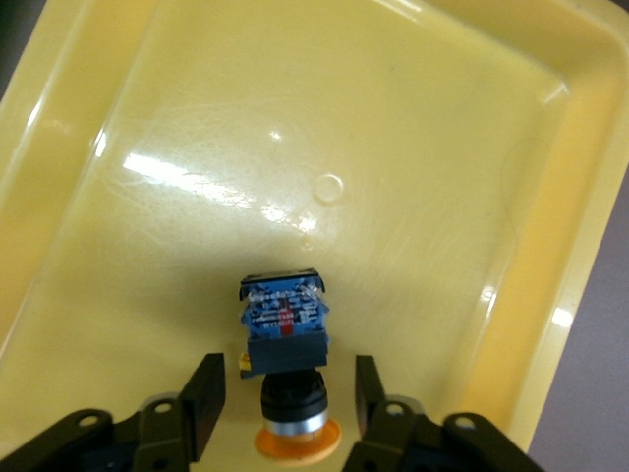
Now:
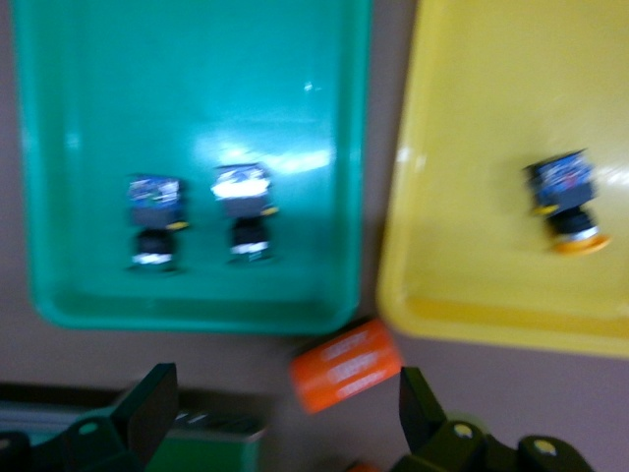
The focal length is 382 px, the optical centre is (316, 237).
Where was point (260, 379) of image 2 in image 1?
out of view
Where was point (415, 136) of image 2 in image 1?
[11, 167]
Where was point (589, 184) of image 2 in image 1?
[323, 334]
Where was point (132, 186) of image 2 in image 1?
out of view
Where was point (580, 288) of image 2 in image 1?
out of view
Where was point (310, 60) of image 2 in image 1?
out of view
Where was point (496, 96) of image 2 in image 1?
[223, 150]
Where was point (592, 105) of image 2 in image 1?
[374, 208]
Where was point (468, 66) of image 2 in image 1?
[185, 88]
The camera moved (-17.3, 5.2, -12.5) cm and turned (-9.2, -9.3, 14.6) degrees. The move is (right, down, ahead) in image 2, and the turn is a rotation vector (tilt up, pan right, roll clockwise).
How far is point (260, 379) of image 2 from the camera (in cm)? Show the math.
Same point in image 1: out of view, so can't triangulate
Estimated depth ≈ 33.2 cm
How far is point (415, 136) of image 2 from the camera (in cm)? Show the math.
Same point in image 1: (11, 167)
Lens distortion: small
Without the rotation = (11, 167) rotated by (9.2, 9.3, -14.6) degrees = (81, 180)
Parallax in x = 81 - 415 = -334 px
Pixels from centre = 81 - 316 = -235 px
Depth = (focal length · move right - pixels from centre · move ahead) / parallax = (382 · (-17.3) - (-235) · (-12.5)) / (-334) = (-6608.6 - 2937.5) / (-334) = -9546.1 / (-334) = 28.6 cm
